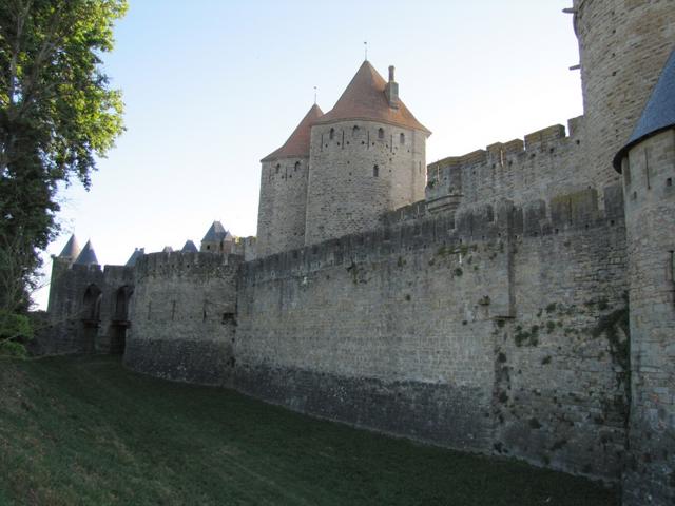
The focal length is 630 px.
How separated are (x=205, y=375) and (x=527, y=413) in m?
15.1

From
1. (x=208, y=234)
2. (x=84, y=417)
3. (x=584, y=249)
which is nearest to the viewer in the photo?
(x=584, y=249)

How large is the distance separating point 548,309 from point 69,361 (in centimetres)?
2393

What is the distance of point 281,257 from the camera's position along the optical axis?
21.5 meters

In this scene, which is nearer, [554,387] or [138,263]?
[554,387]

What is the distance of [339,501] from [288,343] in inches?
392

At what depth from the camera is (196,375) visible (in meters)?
24.1

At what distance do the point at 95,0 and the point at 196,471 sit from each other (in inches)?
515

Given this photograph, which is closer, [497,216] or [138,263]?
[497,216]

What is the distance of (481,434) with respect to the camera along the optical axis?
12.6 meters

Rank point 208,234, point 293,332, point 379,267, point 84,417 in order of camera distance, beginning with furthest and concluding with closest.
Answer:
point 208,234, point 293,332, point 379,267, point 84,417

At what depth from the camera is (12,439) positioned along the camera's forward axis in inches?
374

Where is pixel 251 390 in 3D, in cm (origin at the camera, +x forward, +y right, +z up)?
(2198, -299, -478)

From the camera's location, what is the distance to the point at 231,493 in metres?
10.5

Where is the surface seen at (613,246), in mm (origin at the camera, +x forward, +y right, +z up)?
(10898, 4751, 118)

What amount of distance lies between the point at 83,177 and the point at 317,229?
11044 mm

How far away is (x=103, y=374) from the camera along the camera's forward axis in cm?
2473

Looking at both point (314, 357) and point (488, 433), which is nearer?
point (488, 433)

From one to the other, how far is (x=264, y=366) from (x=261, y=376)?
0.39 m

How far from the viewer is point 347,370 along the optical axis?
56.9 ft

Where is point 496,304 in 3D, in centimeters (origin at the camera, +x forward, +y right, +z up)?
(1291, 324, -104)

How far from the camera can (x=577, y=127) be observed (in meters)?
16.6

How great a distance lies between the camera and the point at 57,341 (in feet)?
111
